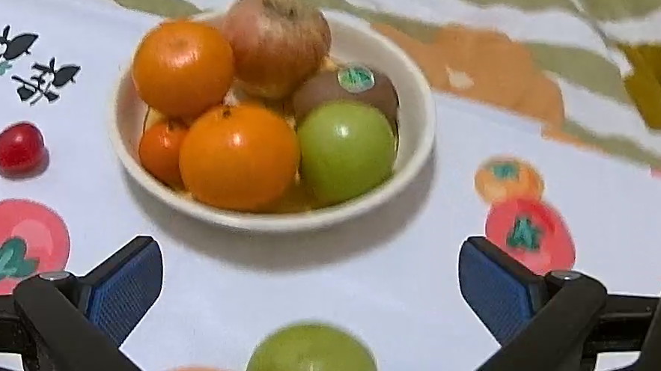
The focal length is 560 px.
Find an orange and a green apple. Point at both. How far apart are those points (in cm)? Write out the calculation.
Orange: at (183, 66), depth ≈ 29.5 cm
Green apple: at (349, 147), depth ≈ 28.5 cm
Difference in the image plane ≈ 9.8 cm
Depth difference = 29.5 − 28.5 = 1.0 cm
Straight-line distance = √(difference in the image plane² + depth difference²) = √(9.8² + 1.0²) = 9.9 cm
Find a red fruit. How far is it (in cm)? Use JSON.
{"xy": [21, 154], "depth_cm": 30.8}
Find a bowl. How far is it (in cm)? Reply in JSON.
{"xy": [354, 43], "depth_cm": 39.4}
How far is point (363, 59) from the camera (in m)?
0.391
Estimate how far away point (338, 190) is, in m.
0.287
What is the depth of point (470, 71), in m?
0.701
